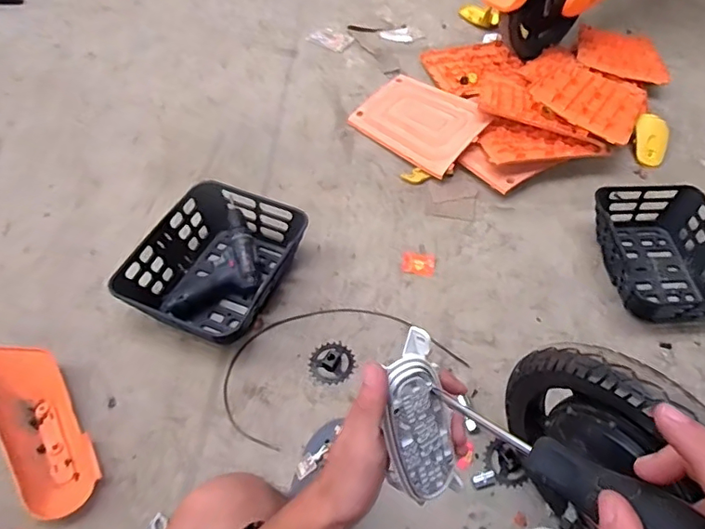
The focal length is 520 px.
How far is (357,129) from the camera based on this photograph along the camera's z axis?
140.6cm

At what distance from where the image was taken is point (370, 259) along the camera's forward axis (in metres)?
1.157

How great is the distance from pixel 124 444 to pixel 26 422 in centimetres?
16.7

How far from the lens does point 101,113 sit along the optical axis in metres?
1.410

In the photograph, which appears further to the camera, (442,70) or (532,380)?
(442,70)

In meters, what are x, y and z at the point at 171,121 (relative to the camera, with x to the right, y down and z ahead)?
(-0.458, -0.366, 1.410)

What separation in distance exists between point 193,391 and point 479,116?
94.7cm

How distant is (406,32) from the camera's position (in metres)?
1.696

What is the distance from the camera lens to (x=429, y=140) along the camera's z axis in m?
1.342

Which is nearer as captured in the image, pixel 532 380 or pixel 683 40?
pixel 532 380

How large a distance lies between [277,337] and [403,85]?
2.689 ft

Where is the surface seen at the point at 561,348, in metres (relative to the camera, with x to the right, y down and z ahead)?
(0.276, 0.110, 0.655)

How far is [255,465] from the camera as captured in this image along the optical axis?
2.935 feet

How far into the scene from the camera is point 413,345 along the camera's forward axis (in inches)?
14.28

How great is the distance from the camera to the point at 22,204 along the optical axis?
4.176 ft

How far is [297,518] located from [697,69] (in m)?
1.889

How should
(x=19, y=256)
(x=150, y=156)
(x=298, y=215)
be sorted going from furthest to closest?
(x=150, y=156)
(x=19, y=256)
(x=298, y=215)

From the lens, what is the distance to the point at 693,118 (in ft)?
4.798

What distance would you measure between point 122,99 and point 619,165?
1.311 m

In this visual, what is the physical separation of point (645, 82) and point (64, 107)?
157.8 cm

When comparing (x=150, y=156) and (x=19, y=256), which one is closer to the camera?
(x=19, y=256)

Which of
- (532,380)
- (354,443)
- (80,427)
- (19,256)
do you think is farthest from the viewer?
(19,256)

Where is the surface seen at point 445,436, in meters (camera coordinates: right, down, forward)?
(0.070, 0.129, 0.380)
